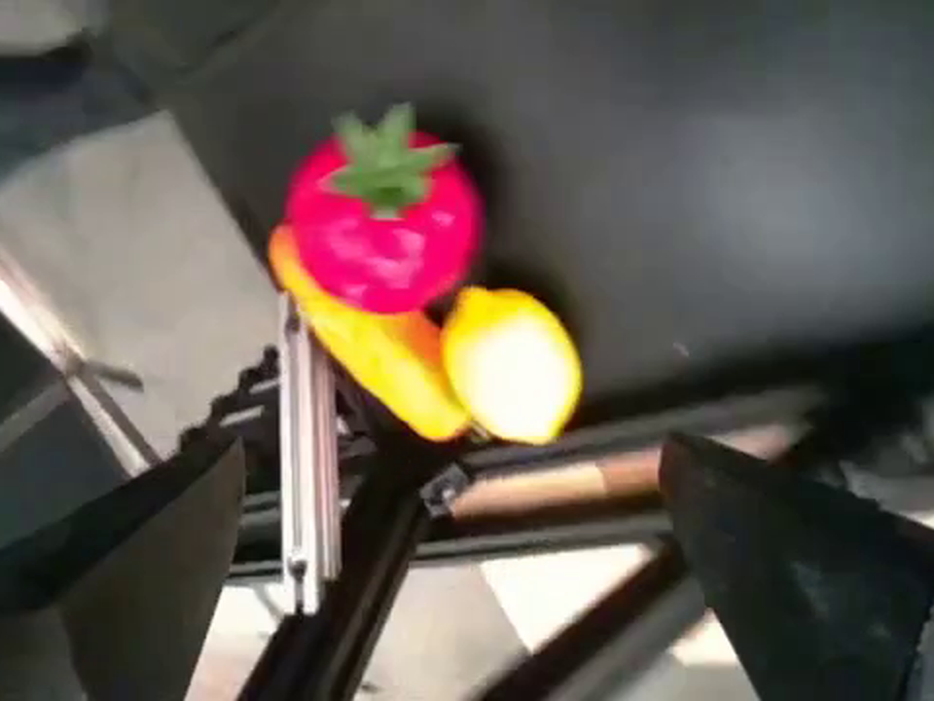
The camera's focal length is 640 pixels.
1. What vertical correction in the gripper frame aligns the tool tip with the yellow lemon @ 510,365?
Down by 4 cm
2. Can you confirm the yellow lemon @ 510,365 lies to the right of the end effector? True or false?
True
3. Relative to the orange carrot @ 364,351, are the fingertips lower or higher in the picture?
Lower
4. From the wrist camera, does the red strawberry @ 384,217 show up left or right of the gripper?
Left
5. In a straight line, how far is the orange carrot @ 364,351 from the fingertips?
17 cm
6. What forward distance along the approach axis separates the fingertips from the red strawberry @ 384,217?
12 cm
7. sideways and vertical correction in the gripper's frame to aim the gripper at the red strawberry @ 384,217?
Left by 2 cm, up by 2 cm
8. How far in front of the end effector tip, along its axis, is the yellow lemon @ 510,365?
14 cm
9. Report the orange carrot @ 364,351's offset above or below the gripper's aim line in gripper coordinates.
Down by 4 cm
